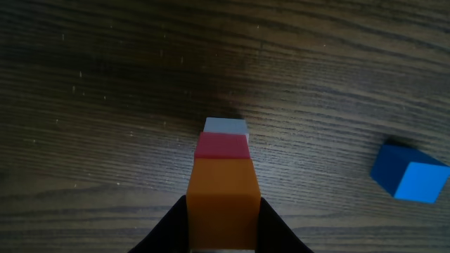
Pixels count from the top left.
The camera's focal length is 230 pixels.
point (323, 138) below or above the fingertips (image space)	Above.
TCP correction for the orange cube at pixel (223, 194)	0.2 cm to the right, then 1.7 cm up.
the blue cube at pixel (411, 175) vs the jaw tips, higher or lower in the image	Higher.
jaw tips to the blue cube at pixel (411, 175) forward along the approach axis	4.4 cm.
